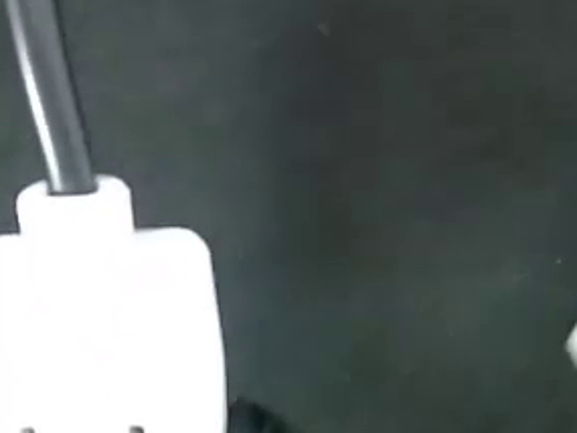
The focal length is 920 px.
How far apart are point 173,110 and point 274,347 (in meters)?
0.050

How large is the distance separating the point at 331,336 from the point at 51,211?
0.083 m

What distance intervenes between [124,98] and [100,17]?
0.045ft

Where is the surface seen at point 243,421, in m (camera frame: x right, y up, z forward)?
(-0.006, -0.028, 0.125)

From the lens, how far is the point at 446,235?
173mm

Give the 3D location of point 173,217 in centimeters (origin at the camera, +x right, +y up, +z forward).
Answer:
(-2.1, 0.0, 16.5)

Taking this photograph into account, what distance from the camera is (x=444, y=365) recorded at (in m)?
0.183

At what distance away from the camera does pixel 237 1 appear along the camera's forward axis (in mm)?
154

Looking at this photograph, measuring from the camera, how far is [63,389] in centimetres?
10.8

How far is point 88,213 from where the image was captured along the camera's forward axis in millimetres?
108

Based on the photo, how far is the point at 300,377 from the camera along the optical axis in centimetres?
18.0

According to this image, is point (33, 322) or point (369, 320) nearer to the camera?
point (33, 322)

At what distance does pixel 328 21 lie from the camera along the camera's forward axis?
157 mm

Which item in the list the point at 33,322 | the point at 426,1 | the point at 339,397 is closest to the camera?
the point at 33,322

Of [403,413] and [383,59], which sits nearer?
[383,59]

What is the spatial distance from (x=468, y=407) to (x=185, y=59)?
0.089 metres

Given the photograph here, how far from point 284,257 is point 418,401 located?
0.138ft

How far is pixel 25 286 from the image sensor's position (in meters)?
0.107

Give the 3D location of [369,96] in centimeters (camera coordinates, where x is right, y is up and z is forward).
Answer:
(1.3, 2.0, 16.2)

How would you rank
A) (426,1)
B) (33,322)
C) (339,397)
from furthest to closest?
(339,397) → (426,1) → (33,322)

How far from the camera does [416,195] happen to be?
0.557 ft

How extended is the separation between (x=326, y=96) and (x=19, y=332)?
0.075m
